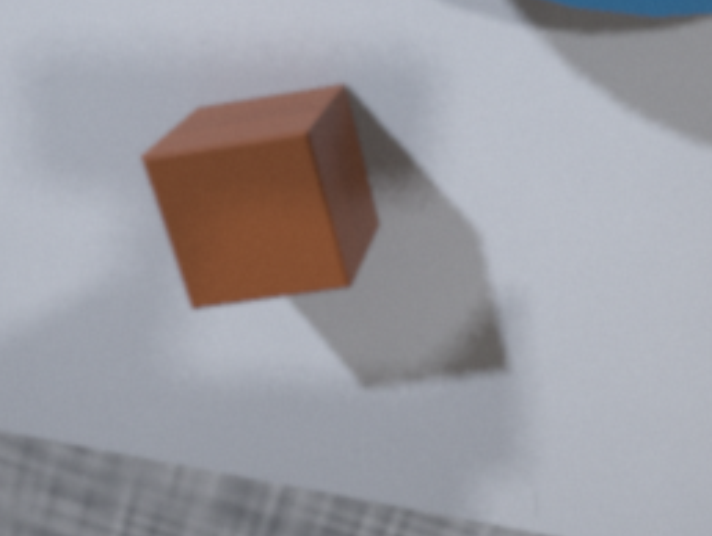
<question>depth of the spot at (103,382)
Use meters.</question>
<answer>About 0.28 m.</answer>
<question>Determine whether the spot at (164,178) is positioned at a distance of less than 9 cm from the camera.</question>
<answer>no</answer>
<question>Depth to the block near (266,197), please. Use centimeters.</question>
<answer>It's 21 cm away.</answer>
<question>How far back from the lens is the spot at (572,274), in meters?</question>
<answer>I'd say 0.25 m.</answer>
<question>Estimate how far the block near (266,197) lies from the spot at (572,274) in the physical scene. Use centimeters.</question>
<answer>My estimate is 8 cm.</answer>
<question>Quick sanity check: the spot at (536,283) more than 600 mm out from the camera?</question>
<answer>no</answer>
